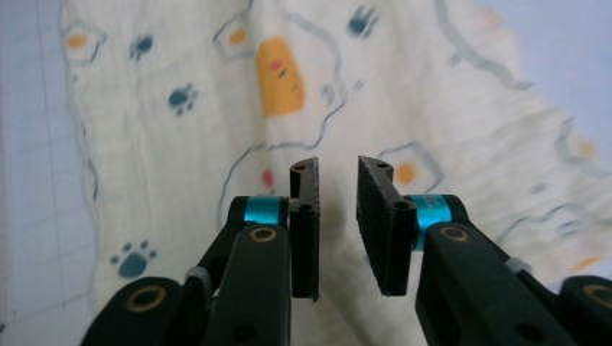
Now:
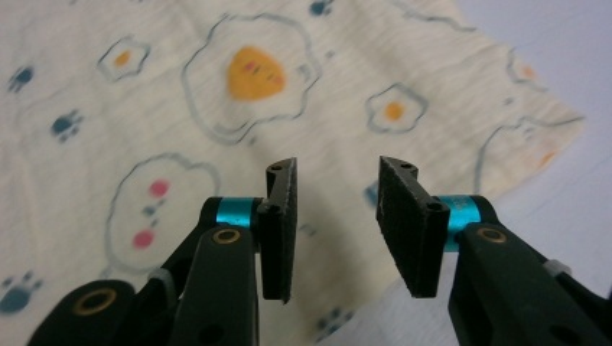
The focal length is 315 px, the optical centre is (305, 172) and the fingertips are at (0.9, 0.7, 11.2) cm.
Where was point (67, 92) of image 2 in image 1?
[183, 66]
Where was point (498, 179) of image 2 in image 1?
out of view
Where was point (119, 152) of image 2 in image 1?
[232, 132]
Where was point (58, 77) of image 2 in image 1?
[176, 49]
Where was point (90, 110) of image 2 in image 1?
[204, 86]
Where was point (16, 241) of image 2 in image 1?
[134, 209]
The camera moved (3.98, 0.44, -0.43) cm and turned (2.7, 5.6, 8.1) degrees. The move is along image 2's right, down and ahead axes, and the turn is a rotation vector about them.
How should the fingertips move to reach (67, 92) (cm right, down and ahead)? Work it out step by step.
Same point in image 1: (183, 66)
Lens distortion: small
With the camera's turn undone = (183, 66) rotated by (-2.7, -5.6, -8.1) degrees = (135, 99)
Disparity in x = 135 - 67 = 68 px
Pixels from centre = 135 - 305 = -170 px
Depth = (focal length × move right - pixels from centre × move ahead) / disparity = (315 × 3.98 - (-170) × (-0.43)) / 68 = (1253.7 - 73.1) / 68 = 1180.6 / 68 = 17.4 cm
Right of the camera ≈ -13.3 cm
Down from the camera ≈ -4.5 cm
From the fingertips = (right, down, depth) - fingertips = (-13.3, -4.5, 17.4) - (0.9, 0.7, 11.2) = (-14.2, -5.2, 6.2) cm
Is that point where the fingertips would close? no
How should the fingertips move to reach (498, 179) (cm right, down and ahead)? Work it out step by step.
Same point in image 1: out of view, so can't triangulate
Depth by eye ≈ 14.7 cm
Right of the camera = (x - centre x) × depth / focal length = (498 - 305) × 14.7 / 315 = 9.0 cm
Down from the camera = (y - centre y) × depth / focal length = (179 - 172) × 14.7 / 315 = 0.3 cm
From the fingertips = (right, down, depth) - fingertips = (9.0, 0.3, 14.7) - (0.9, 0.7, 11.2) = (8.1, -0.4, 3.5) cm
Is that point where the fingertips would close? no
